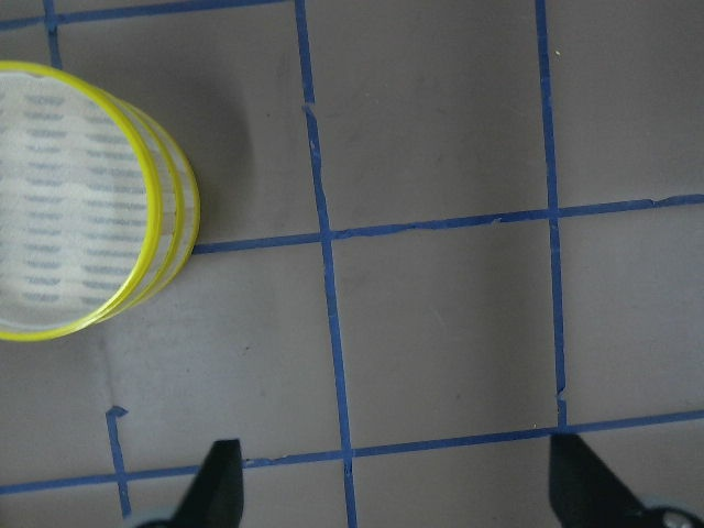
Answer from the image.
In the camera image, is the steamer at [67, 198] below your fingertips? No.
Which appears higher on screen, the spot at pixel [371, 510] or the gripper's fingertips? In the photo, the gripper's fingertips appear higher than the spot at pixel [371, 510].
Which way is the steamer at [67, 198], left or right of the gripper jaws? It's left for the steamer at [67, 198].
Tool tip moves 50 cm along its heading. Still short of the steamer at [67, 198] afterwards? no
